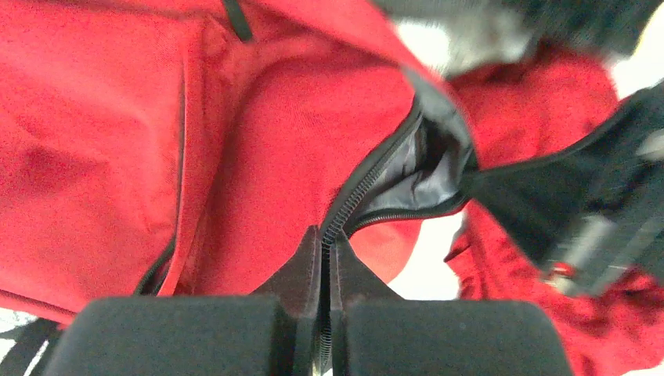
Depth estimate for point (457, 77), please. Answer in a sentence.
The depth is 30.5 cm.
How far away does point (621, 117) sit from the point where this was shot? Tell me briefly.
Somewhere near 13.5 cm.
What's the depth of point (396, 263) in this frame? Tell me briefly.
Depth: 28.7 cm.
